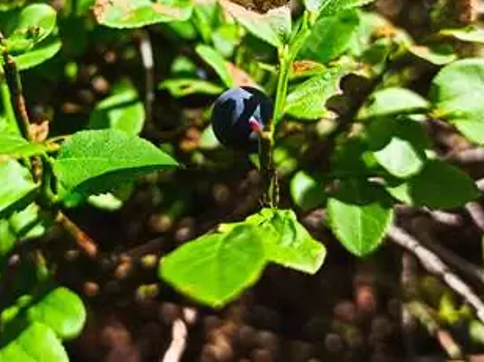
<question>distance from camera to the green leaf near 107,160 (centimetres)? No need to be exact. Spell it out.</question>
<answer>Eighteen centimetres.</answer>
